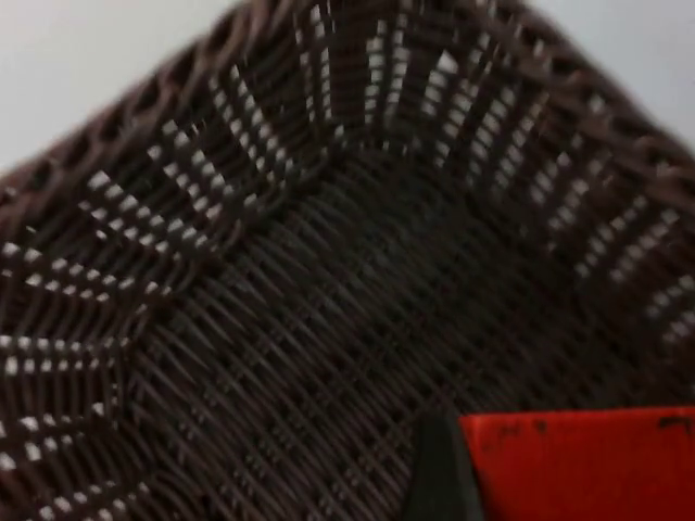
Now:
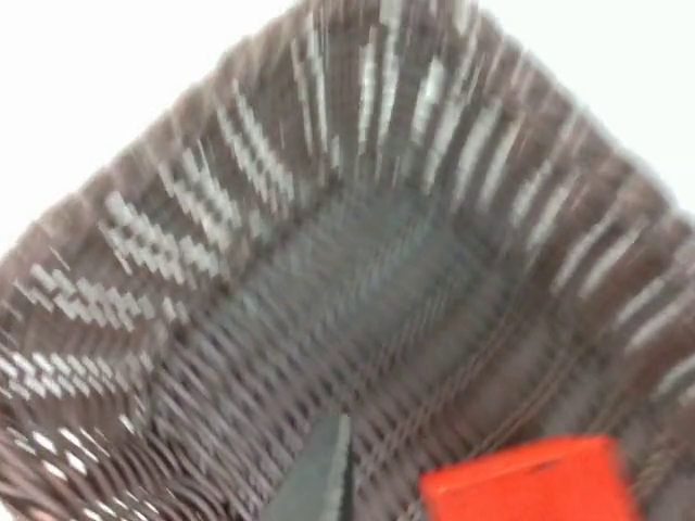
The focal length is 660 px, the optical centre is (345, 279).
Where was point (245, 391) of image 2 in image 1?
[232, 377]
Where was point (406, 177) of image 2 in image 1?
[417, 149]
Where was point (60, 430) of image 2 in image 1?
[18, 416]
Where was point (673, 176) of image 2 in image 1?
out of view
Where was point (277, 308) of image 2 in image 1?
[269, 290]
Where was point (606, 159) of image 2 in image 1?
[643, 134]
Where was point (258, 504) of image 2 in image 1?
[243, 501]
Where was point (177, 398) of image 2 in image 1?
[154, 381]
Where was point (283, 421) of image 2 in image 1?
[275, 412]
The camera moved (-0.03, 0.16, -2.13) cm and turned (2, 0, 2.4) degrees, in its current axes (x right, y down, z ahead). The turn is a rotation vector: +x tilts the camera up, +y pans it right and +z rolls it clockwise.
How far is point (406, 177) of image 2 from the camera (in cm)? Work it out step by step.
In image 1: (417, 149)
Lens distortion: small
Corrected for the turn = (417, 149) rotated by (-2, 0, -2.4) degrees = (412, 170)
Disparity in y = 170 - 177 = -7 px, too small to triangulate
Depth by eye: about 24.3 cm
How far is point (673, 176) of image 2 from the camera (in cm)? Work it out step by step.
In image 1: out of view, so can't triangulate
Depth by eye: about 25.4 cm
